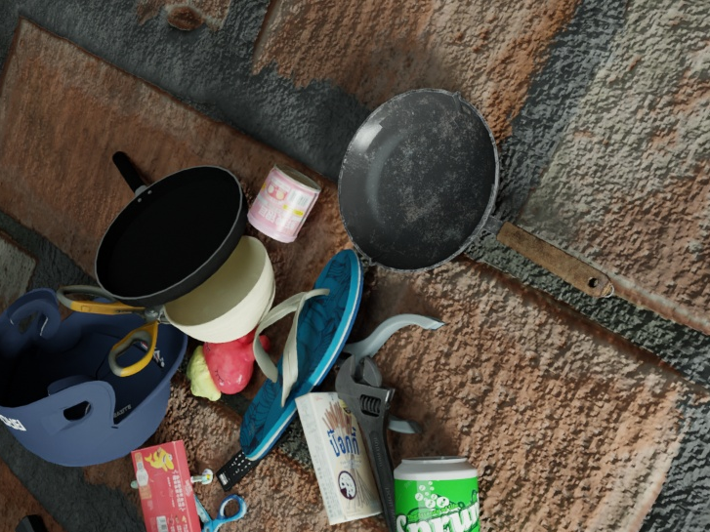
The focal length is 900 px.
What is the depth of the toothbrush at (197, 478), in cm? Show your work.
Edges: (130, 487), (213, 475)
Real span across the line of sight ~ 11.7 cm
Span in the image = sqrt((213 - 130)**2 + (487 - 475)**2) = 84 px
Depth = focal length * real span / span in the image = 900 * 11.7 / 84 = 125.4 cm
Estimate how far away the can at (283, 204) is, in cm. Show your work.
Edges: (300, 172), (265, 235)
Real span across the line of sight ~ 8.9 cm
Span in the image = sqrt((300 - 265)**2 + (235 - 172)**2) = 72 px
Depth = focal length * real span / span in the image = 900 * 8.9 / 72 = 111.2 cm
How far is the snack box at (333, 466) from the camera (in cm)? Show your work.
Edges: (319, 392), (355, 520)
Real span across the line of sight ~ 15.4 cm
Span in the image = sqrt((355 - 319)**2 + (520 - 392)**2) = 133 px
Depth = focal length * real span / span in the image = 900 * 15.4 / 133 = 104.2 cm
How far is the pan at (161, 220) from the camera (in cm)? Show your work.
Edges: (183, 169), (159, 306)
Real span across the line of sight ~ 18.9 cm
Span in the image = sqrt((183 - 159)**2 + (306 - 169)**2) = 139 px
Depth = focal length * real span / span in the image = 900 * 18.9 / 139 = 122.4 cm
